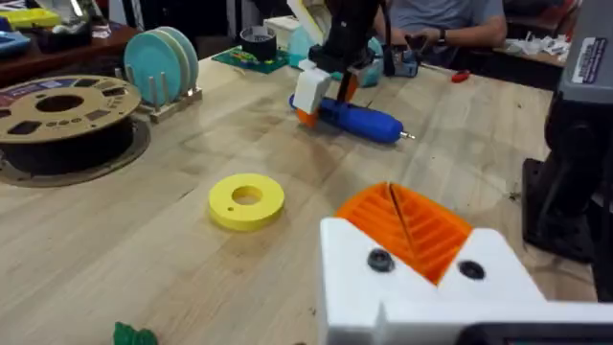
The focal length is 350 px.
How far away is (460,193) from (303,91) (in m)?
0.26

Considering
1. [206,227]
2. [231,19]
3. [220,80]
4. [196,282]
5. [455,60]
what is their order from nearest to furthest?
[196,282]
[206,227]
[220,80]
[455,60]
[231,19]

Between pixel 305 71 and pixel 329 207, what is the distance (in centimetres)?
20.4

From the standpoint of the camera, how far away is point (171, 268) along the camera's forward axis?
34.2cm

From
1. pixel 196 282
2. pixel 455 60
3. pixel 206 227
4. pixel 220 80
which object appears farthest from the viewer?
pixel 455 60

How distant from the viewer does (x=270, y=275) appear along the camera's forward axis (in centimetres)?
34.3

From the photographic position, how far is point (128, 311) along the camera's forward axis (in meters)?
0.30

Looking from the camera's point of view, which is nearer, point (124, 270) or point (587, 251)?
point (124, 270)

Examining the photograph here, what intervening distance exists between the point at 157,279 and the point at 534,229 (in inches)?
16.47

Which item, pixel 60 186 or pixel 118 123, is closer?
pixel 60 186

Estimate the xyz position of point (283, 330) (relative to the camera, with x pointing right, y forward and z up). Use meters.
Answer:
(-0.018, 0.299, -0.132)

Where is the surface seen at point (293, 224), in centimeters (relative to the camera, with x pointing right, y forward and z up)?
(-1.2, 40.2, -5.6)

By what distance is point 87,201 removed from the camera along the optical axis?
411mm

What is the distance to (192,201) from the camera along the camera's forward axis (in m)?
0.42

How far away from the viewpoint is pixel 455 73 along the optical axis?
0.89 metres

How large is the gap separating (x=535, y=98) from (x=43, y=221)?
3.047ft

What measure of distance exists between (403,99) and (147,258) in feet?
1.88

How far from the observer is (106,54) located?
1192mm

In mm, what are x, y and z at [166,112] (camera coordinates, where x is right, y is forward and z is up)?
(-230, 583, 106)

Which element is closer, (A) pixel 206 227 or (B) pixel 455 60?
(A) pixel 206 227

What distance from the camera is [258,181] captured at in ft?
1.43

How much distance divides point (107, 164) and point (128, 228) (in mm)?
131

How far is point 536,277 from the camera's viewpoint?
36.8cm
